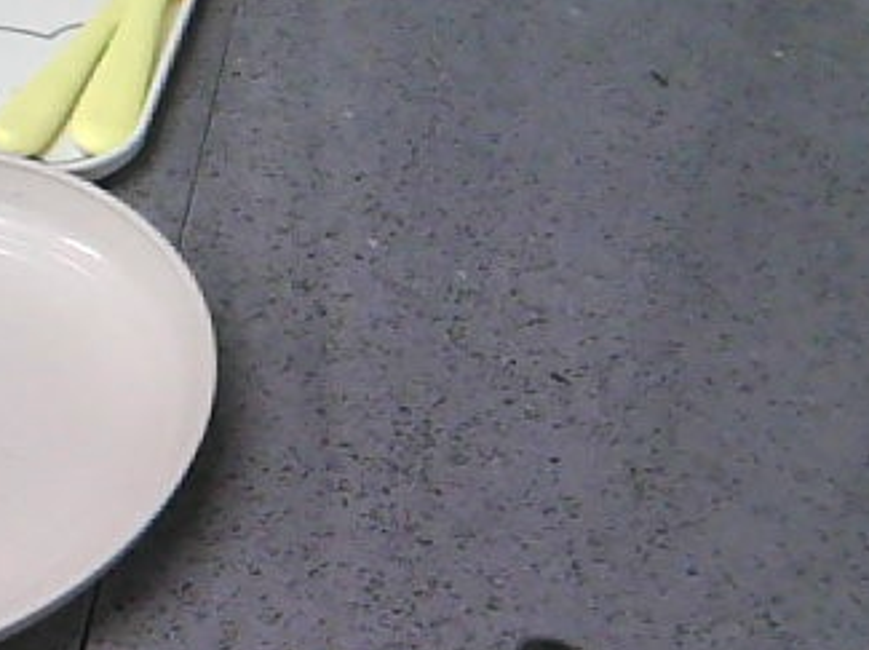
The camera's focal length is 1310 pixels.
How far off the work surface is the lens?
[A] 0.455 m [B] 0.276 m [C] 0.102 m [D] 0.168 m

[B]

